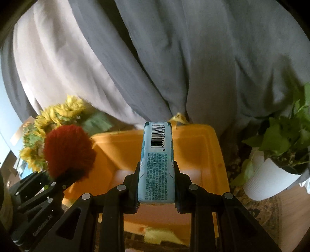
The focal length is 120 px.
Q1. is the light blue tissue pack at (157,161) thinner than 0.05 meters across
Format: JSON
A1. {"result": true}

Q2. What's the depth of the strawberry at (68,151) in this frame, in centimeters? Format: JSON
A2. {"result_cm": 10.6}

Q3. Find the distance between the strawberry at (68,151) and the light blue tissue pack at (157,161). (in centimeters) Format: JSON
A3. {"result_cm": 10.3}

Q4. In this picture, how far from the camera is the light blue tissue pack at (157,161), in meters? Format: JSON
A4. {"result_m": 0.087}

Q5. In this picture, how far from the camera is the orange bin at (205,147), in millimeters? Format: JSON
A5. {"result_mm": 207}

